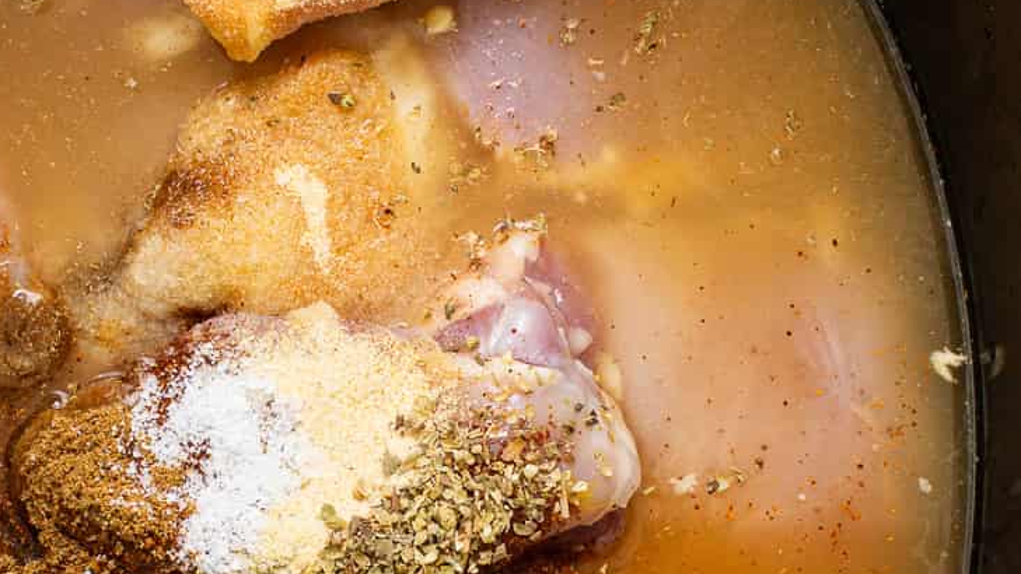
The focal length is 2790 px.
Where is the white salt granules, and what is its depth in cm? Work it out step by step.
Location: (221, 458)
Edge pixels: (198, 354), (247, 571)
Span in the image = sqrt((247 - 198)**2 + (571 - 354)**2) = 222 px
Actual span ~ 3.2 cm
Distance from the camera = focal length * actual span / span in the image = 2790 * 3.2 / 222 = 40.2 cm
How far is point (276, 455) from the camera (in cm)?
40.3
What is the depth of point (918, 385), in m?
0.45
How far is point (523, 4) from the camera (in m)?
0.44
